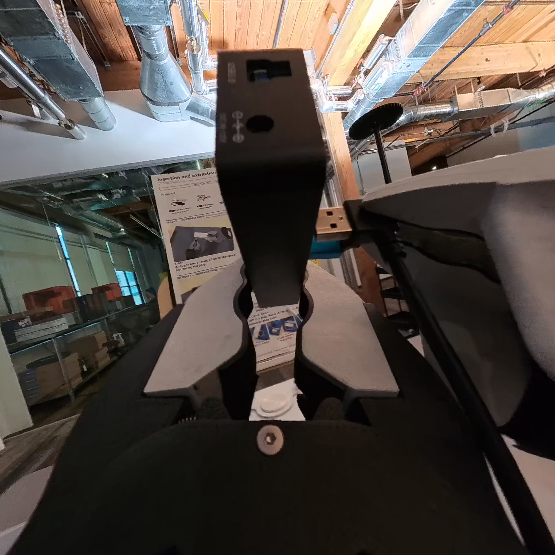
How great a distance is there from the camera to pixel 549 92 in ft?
12.996

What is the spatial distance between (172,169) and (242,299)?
418.5cm

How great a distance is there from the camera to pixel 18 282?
333.0 centimetres

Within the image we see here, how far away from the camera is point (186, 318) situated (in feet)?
0.283

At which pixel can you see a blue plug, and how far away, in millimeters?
[325,251], 96 millimeters

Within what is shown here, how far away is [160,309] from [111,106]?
10.098 feet

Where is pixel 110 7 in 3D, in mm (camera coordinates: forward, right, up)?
(1980, -1417, 2297)

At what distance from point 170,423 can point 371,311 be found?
0.073 meters

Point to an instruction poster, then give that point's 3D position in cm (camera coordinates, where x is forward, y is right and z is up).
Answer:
(192,228), at (48.9, -17.9, 10.3)

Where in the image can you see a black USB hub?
(267,168)

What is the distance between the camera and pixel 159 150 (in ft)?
8.242

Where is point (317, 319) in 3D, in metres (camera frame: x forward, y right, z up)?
(0.086, 0.015, -0.016)

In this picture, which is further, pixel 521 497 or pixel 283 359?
pixel 283 359

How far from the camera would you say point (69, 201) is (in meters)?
3.534

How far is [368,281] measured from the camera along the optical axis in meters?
3.065

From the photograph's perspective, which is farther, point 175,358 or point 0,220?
point 0,220

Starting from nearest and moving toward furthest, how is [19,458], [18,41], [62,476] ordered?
1. [62,476]
2. [18,41]
3. [19,458]

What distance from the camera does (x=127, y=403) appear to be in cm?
6.0

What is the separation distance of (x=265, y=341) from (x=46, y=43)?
95.39 inches

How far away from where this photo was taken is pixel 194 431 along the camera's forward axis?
0.051 metres

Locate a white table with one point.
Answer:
(534, 486)
